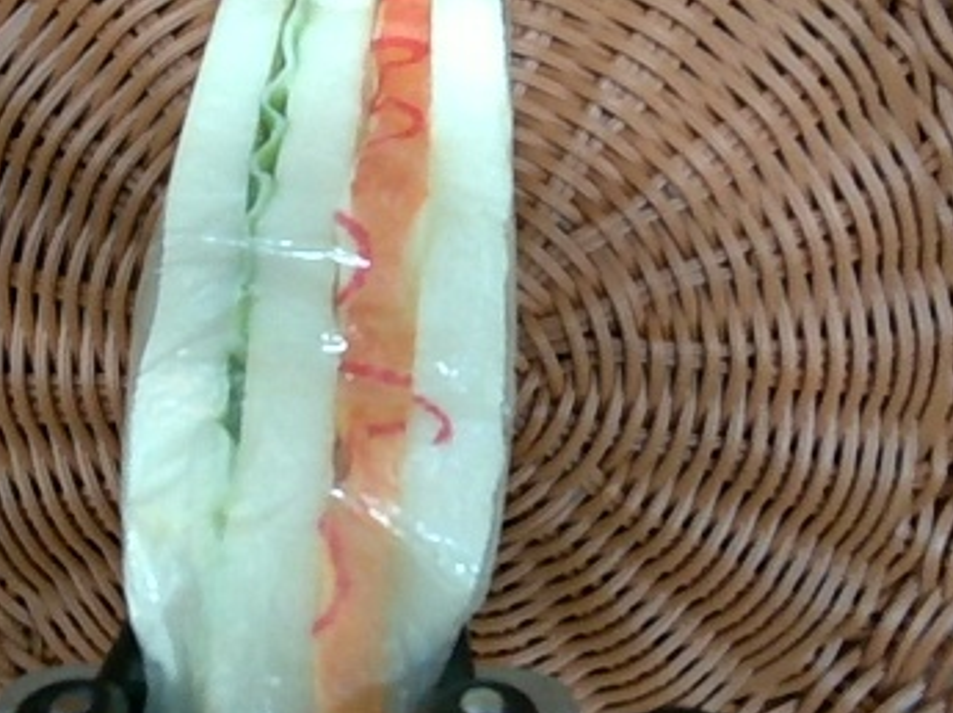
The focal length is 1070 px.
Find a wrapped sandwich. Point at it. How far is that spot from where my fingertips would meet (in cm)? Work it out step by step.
Where the fingertips would meet: pixel (309, 620), depth ≈ 16.3 cm
Wrapped sandwich: pixel (330, 402), depth ≈ 13.2 cm
Forward = object depth - fingertip depth = 13.2 - 16.3 = -3.1 cm
Right of the fingertips ≈ 0.5 cm
Down from the fingertips ≈ -3.7 cm
Straight-line distance = √(forward² + right² + down²) = √((-3.1)² + 0.5² + (-3.7)²) = 4.9 cm
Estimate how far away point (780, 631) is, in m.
0.224
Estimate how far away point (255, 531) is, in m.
0.125
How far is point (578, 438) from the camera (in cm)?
21.7
